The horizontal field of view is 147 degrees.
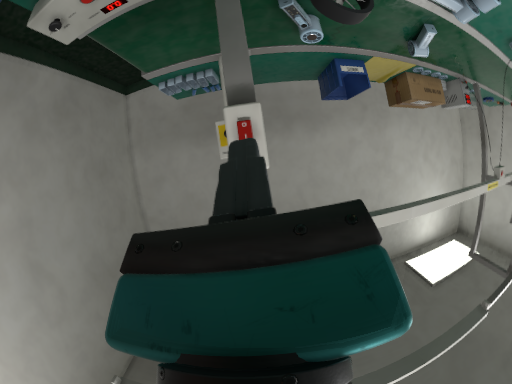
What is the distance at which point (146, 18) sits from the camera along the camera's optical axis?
0.900ft

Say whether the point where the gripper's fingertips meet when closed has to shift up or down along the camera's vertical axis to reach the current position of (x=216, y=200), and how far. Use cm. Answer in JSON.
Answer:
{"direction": "down", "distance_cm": 3.2}

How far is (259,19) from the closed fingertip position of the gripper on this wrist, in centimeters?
47.1

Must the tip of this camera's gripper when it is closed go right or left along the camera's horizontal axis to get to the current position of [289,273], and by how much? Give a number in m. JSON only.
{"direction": "right", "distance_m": 0.017}

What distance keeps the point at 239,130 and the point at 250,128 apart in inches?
0.48

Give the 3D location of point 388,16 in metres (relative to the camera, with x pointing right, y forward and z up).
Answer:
(0.362, 0.302, 0.479)

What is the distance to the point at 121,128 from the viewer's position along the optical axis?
1.77 meters

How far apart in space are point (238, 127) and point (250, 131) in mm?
14

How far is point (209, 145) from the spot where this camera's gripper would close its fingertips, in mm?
1909

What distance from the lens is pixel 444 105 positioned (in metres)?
0.72

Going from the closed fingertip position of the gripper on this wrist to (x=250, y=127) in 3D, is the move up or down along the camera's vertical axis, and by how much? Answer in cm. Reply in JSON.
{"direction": "up", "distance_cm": 4.2}

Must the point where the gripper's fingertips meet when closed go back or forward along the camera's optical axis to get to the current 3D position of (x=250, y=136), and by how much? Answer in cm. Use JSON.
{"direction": "forward", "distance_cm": 5.7}

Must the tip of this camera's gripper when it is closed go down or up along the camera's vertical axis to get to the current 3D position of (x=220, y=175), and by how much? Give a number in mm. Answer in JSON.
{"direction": "down", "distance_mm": 19}

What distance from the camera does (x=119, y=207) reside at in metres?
1.66

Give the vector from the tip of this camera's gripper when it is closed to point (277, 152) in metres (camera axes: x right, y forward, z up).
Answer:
(0.224, 1.815, 0.368)

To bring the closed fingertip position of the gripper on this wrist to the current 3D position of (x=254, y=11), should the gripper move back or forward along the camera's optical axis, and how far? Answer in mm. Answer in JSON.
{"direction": "forward", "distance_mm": 189}

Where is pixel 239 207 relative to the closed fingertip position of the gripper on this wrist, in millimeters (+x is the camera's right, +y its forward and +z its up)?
(0, -61, -35)

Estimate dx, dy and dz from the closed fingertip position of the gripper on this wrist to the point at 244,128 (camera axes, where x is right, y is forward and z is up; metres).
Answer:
(-0.005, 0.058, 0.041)

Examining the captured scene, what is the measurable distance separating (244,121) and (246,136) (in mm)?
18

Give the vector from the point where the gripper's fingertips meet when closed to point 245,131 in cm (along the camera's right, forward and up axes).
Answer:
(-0.4, 5.8, 3.7)
